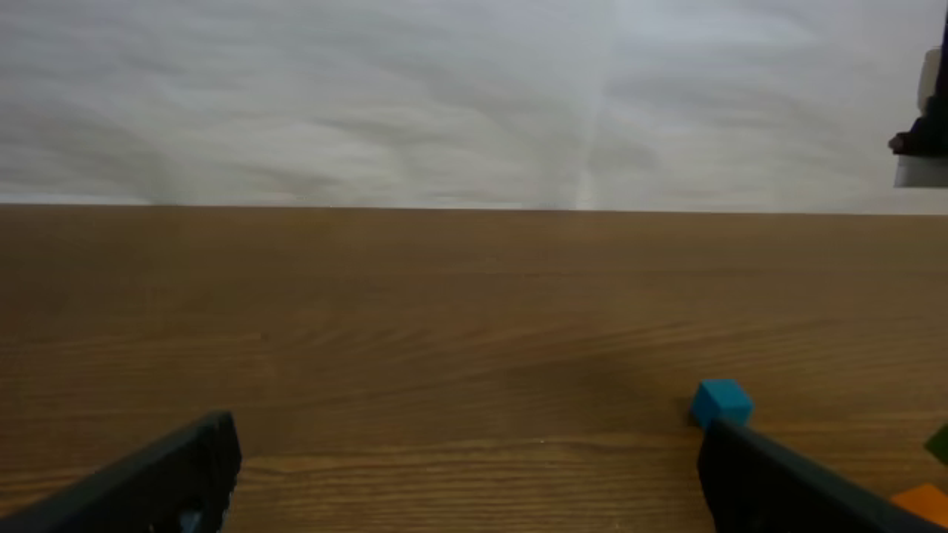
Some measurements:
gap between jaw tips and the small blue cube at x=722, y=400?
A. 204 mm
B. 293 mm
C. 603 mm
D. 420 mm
B

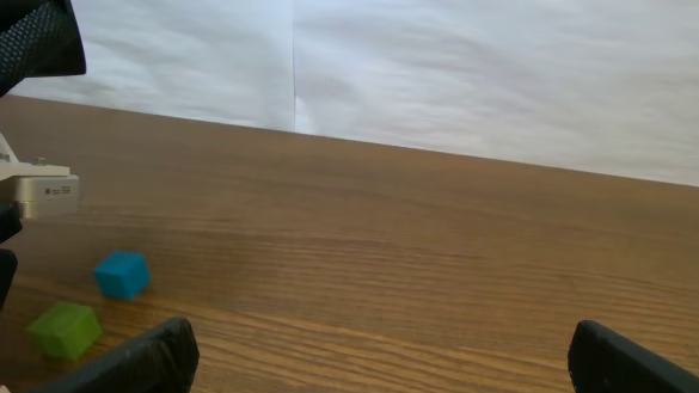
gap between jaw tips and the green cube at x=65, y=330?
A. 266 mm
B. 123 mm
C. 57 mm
A

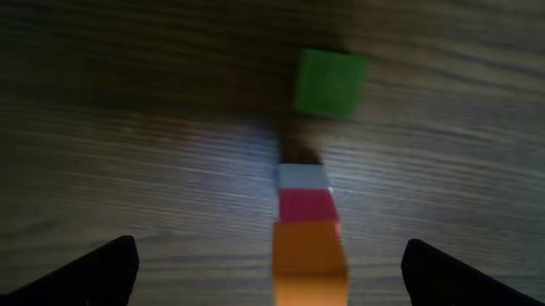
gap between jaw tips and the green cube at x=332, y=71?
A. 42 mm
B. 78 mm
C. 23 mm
B

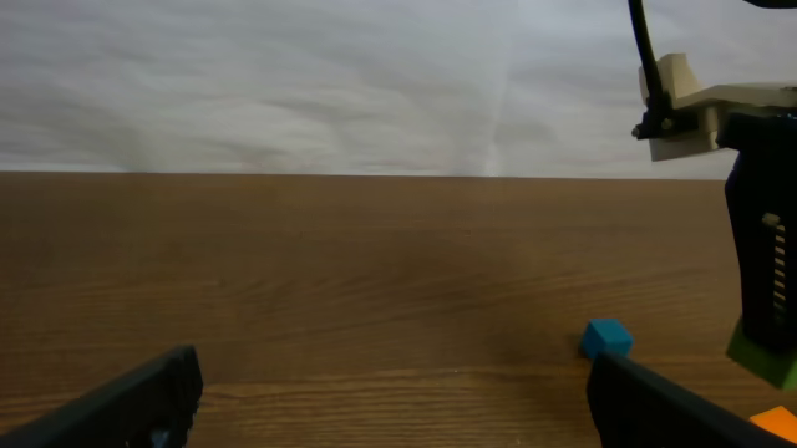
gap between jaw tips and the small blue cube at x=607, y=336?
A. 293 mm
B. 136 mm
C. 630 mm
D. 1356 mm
A

